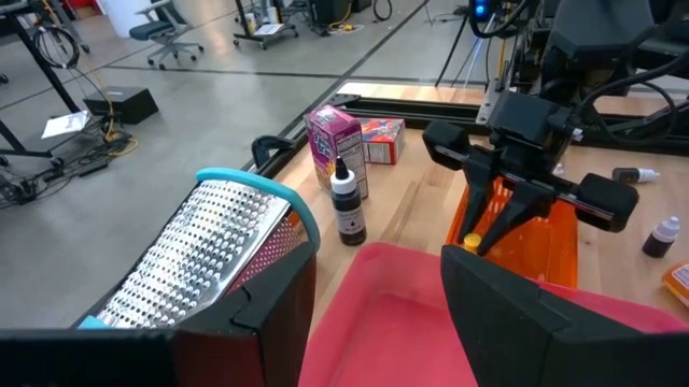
**Question:** To put the yellow cap @ (472, 240) dead centre, is aiming the camera a bit more to the right the correct fix?
A: no
B: yes
**Answer:** B

**Question:** If the orange tray @ (534, 252) were pushed a little toward the right edge of the frame, would it get farther from the centre?
A: no
B: yes
**Answer:** B

